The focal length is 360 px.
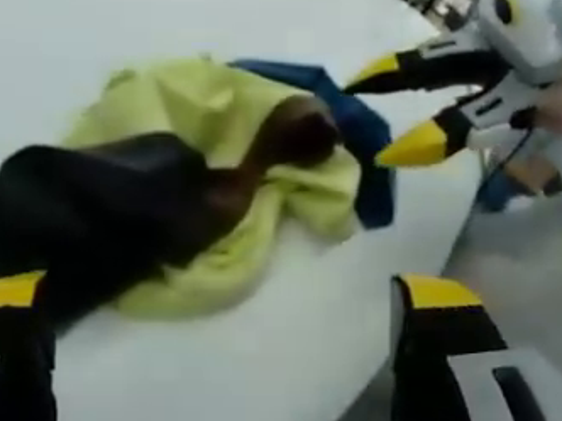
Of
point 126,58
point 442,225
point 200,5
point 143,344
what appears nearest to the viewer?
point 143,344

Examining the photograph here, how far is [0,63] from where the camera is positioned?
0.744ft

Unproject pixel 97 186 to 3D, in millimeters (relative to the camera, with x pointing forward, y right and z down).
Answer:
(135, -75, -7)

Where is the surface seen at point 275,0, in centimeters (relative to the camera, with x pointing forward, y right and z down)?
(45.6, 0.0, -29.9)

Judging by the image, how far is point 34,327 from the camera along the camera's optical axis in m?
0.068

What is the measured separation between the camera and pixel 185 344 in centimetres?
20.2

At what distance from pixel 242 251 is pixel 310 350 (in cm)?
8.5

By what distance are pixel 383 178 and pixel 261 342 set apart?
0.175 meters

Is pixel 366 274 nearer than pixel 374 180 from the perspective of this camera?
Yes

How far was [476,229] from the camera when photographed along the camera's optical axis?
35.9 cm

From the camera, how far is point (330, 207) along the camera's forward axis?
0.256 meters

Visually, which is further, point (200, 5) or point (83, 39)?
point (200, 5)

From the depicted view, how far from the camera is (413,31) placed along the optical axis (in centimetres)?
61.2

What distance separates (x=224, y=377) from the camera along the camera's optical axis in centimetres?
20.1

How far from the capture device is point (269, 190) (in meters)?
0.241

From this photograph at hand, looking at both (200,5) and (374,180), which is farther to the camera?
(200,5)

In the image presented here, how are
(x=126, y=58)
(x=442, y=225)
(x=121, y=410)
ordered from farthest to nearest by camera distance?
(x=442, y=225)
(x=126, y=58)
(x=121, y=410)

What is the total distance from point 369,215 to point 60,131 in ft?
0.858

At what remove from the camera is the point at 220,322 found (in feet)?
0.713

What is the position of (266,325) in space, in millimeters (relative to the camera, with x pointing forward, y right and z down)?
(228, -7, 76)

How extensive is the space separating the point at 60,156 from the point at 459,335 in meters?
0.159

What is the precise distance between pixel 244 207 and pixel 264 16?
31.7 centimetres

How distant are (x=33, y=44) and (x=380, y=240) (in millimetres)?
366
